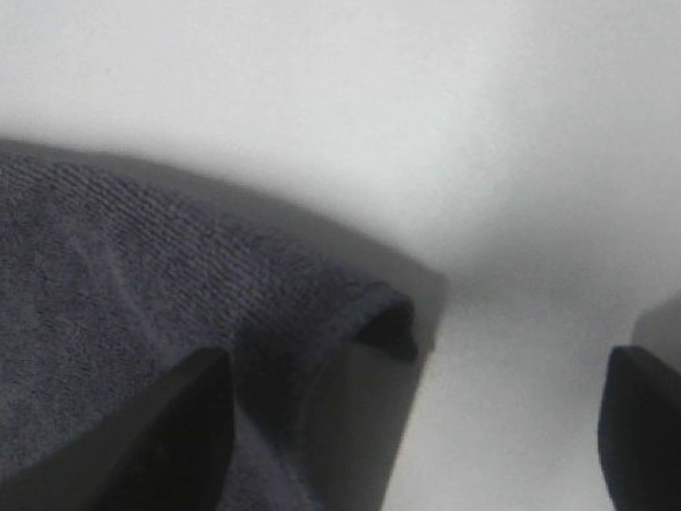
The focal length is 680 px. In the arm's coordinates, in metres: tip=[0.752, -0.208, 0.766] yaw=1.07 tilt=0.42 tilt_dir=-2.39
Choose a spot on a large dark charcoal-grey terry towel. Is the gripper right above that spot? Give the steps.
Large dark charcoal-grey terry towel: pixel (109, 276)
Where the gripper would land: (446, 362)
Error right in the image ≈ -0.072 m
Error up in the image ≈ 0.012 m
Image right, in the arm's axes = (cos(yaw), sin(yaw)) = (cos(1.07), sin(1.07)) = (0.480, 0.877)
Image up, in the arm's axes = (-sin(yaw), cos(yaw)) = (-0.877, 0.480)
Move = error right · image right + error up · image up = -0.072 · (0.480, 0.877) + 0.012 · (-0.877, 0.480) = (-0.045, -0.057) m
Goal = tip + move = (0.752, -0.208) + (-0.045, -0.057) = (0.707, -0.265) m
Length of the move = √((-0.045)² + (-0.057)²) = 0.073 m
Lined up (within 0.02 m)? 0.073 ≥ 0.02, so no
